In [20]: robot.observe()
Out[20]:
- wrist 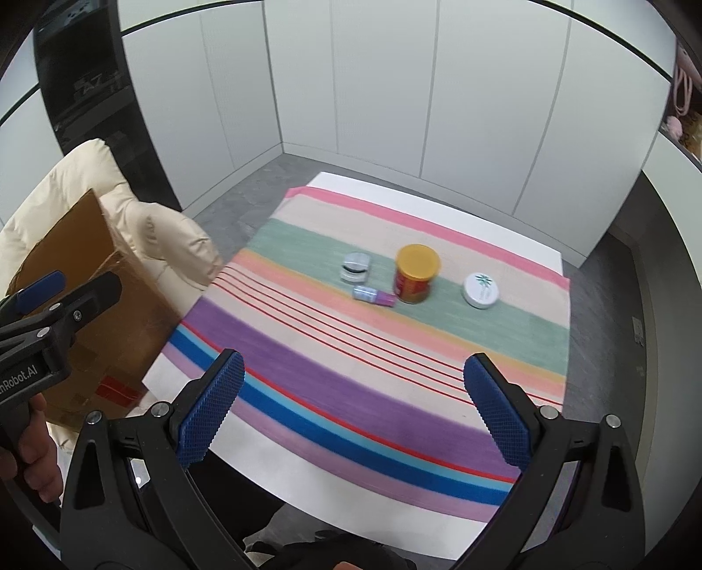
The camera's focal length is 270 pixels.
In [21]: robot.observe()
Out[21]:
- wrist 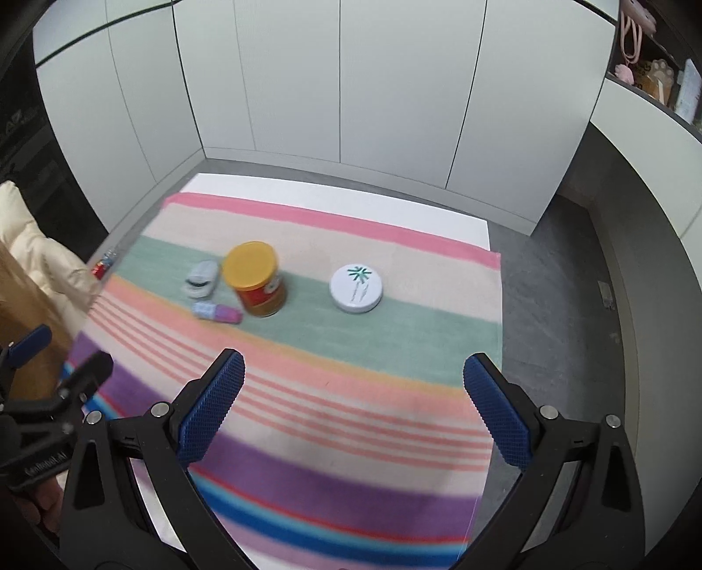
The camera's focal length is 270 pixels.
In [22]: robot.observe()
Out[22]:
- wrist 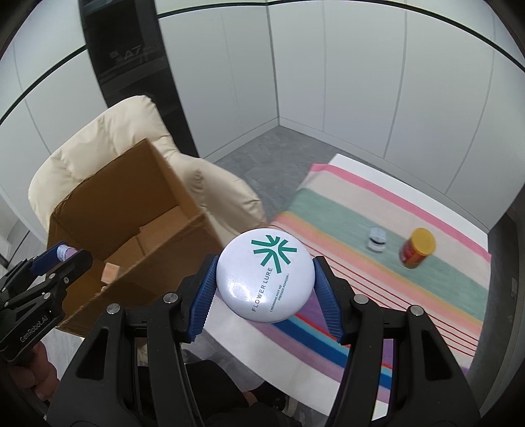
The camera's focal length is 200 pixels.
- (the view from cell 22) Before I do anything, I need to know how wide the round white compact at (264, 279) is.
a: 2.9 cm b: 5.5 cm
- b
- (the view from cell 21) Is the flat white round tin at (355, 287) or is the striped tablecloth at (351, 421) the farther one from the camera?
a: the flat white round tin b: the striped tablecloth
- a
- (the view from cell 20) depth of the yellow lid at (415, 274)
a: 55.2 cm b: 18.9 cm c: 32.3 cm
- c
